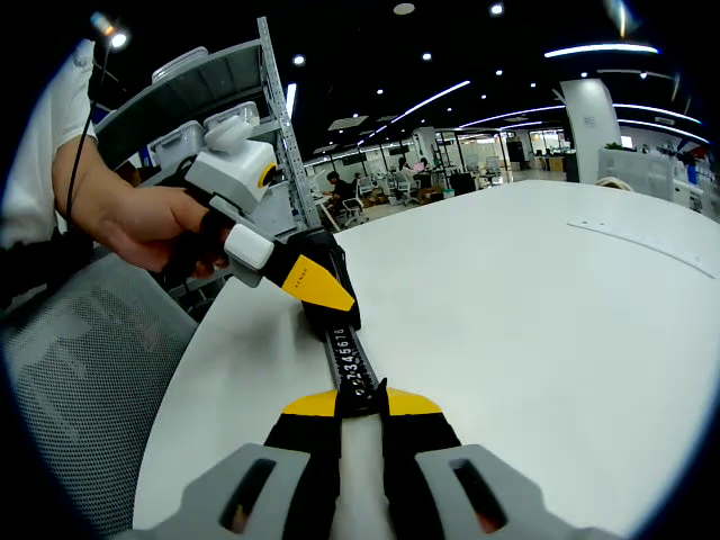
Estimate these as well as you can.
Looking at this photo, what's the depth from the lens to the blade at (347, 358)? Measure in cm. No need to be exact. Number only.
15
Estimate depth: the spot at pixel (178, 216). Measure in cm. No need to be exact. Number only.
14
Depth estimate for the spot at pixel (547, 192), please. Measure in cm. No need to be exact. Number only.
49
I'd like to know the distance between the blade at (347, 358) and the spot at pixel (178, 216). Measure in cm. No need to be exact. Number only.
17
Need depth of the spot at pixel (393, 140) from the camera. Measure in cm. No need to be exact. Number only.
518
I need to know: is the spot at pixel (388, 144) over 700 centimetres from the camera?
no
